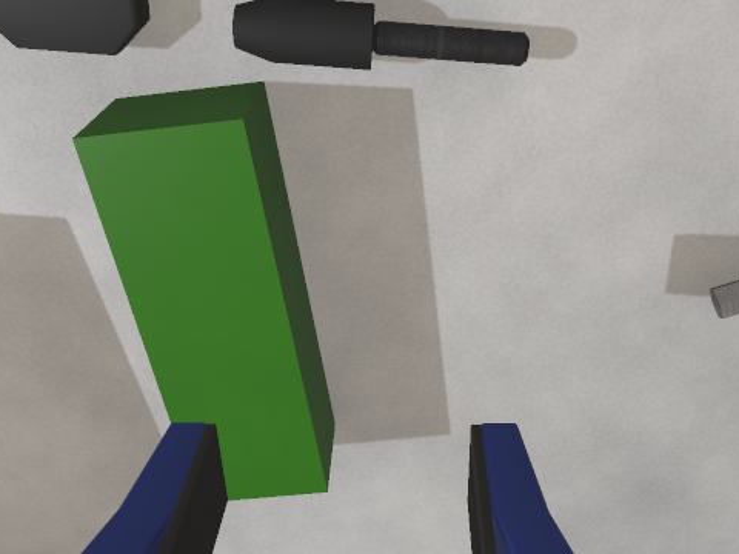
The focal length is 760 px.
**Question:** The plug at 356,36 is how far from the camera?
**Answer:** ~14.1cm

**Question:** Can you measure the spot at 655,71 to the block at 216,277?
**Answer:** ~9.9cm

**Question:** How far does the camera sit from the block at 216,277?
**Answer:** ~15.4cm

